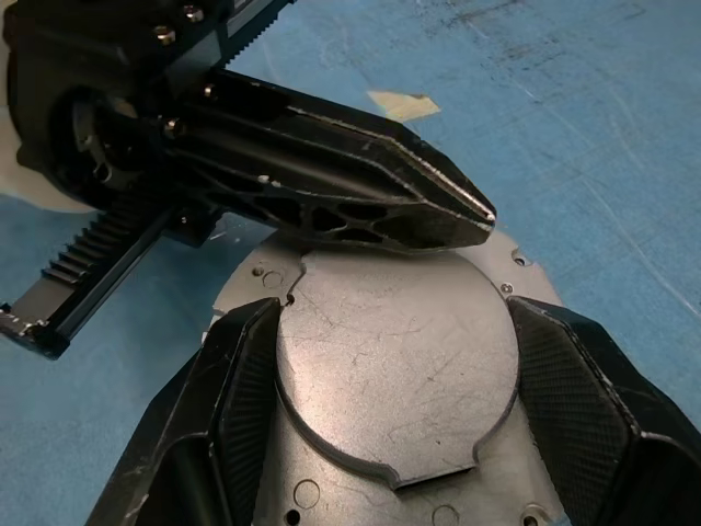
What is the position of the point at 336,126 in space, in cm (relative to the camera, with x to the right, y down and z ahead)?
(-0.2, -3.0, 9.4)

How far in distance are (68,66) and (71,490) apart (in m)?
0.115

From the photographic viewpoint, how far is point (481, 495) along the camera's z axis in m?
0.082

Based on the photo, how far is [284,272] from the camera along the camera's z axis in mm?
109

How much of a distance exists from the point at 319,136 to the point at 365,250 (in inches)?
1.22

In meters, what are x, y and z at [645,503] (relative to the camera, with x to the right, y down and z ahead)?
(0.042, 0.033, 0.060)

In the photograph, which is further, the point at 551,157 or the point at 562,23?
the point at 562,23

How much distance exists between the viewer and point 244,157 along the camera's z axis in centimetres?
9.2

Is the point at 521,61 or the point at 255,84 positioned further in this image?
the point at 521,61

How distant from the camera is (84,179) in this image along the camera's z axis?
96mm

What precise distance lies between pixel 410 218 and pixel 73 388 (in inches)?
4.82

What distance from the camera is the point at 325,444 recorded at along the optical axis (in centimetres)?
8.3

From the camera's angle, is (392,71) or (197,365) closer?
(197,365)

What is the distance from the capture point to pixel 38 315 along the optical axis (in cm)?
7.8

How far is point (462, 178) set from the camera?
9.3 cm

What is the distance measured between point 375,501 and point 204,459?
0.119 ft

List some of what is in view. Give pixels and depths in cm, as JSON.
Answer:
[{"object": "motor housing", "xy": [395, 361], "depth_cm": 9.2}]

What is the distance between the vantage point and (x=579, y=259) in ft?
0.519
